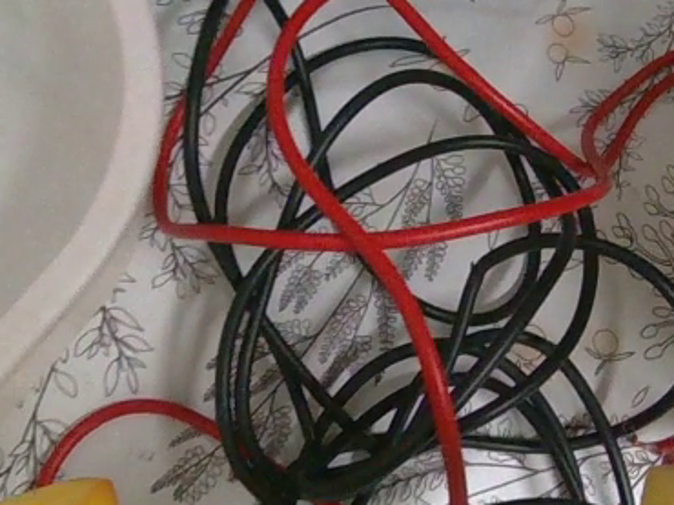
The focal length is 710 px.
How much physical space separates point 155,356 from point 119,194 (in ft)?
0.22

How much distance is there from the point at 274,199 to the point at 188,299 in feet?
0.10

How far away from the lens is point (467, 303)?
15.0 cm

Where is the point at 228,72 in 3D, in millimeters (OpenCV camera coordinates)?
(-27, -46, 181)

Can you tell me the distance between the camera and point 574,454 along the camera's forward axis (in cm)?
16.9

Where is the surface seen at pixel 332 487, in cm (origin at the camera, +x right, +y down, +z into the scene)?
(-0.1, 4.8, 14.5)

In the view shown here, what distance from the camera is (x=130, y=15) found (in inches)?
4.37

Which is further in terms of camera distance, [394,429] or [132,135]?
[394,429]

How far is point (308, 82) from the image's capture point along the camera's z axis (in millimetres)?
178

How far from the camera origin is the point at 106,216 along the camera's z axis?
0.339 ft

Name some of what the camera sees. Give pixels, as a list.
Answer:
- red cable [398, 241]

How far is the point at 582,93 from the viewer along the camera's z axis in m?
0.19

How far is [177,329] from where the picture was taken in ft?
0.54

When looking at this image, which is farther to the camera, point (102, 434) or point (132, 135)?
point (102, 434)

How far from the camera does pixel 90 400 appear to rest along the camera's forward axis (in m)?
0.16

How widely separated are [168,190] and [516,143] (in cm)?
8.5

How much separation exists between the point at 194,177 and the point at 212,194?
1.5 centimetres

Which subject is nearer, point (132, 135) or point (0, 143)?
point (132, 135)
